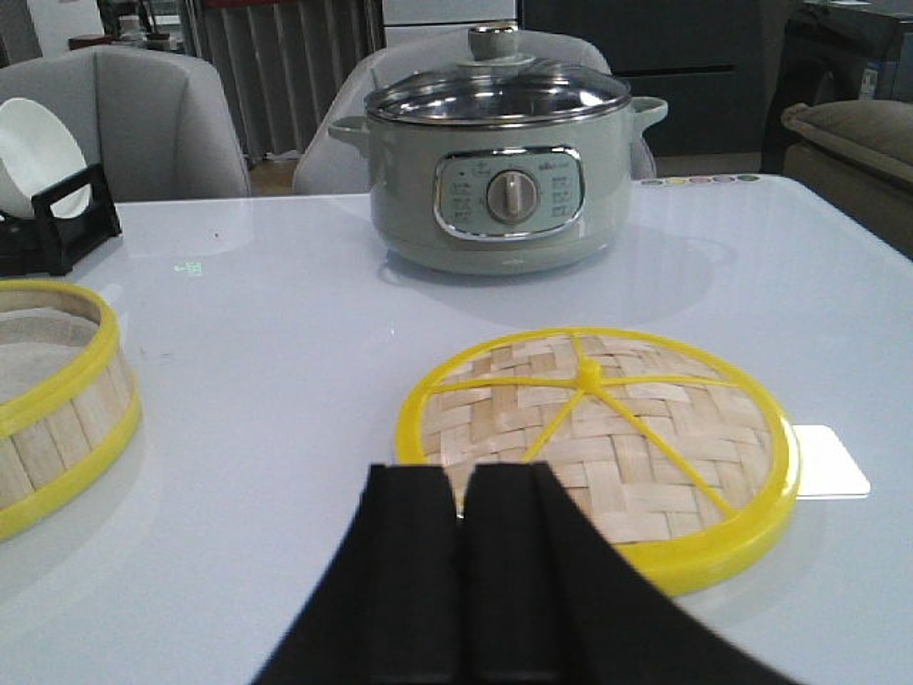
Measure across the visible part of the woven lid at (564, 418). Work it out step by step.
True span ~ 21.5 cm
Edges: (442, 365), (787, 516)
Span in pixels = sqrt((787 - 442)**2 + (516 - 365)**2) = 377 px
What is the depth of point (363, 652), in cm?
7.3
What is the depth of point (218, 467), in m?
0.407
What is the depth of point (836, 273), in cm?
60.4
